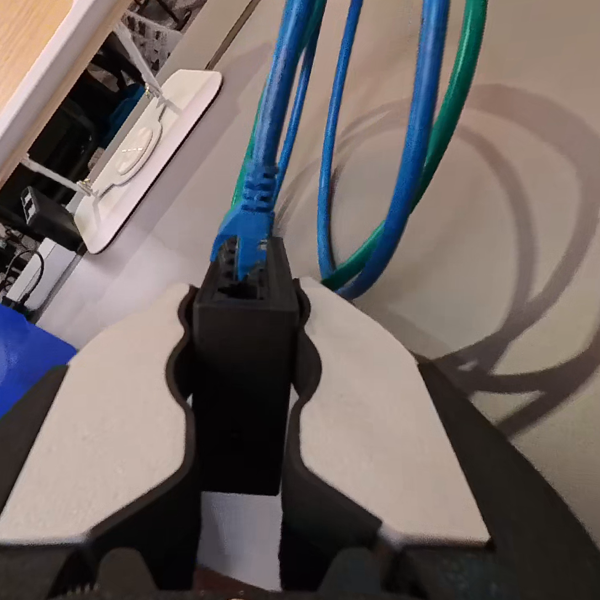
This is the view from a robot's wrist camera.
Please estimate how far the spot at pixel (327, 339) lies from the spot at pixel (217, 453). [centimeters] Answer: 4.1 centimetres.
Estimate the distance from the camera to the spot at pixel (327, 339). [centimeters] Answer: 10.1 centimetres.
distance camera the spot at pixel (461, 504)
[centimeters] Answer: 6.8 centimetres.
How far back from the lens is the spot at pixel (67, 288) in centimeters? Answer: 45.4 centimetres.
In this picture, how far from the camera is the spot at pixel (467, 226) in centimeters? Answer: 19.9 centimetres.
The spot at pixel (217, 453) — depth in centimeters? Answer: 10.9 centimetres.
